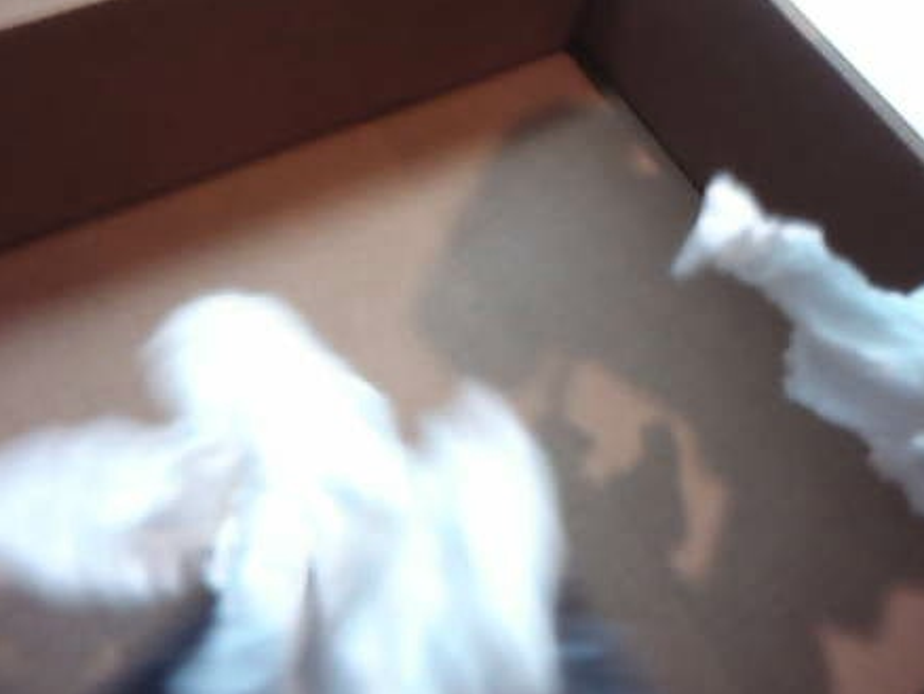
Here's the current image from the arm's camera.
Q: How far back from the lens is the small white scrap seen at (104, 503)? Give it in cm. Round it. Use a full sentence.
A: In this image, the depth of the small white scrap seen at (104, 503) is roughly 19 cm.
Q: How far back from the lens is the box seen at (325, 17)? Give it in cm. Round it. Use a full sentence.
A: In this image, the depth of the box seen at (325, 17) is roughly 21 cm.
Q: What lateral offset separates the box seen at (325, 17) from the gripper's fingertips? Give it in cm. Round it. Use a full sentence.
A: The horizontal offset in the image from the tool tip to the box seen at (325, 17) is 3 cm left.
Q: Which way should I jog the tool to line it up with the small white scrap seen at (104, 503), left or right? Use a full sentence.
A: The side of the gripper that the small white scrap seen at (104, 503) is on is the left.
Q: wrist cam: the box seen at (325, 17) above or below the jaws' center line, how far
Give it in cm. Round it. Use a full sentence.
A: The gripper's vertical error to the box seen at (325, 17), expressed in its own frame, is 2 cm up.
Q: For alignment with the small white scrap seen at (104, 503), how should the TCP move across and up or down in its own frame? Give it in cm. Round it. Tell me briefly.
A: Go 7 cm left and 6 cm down.
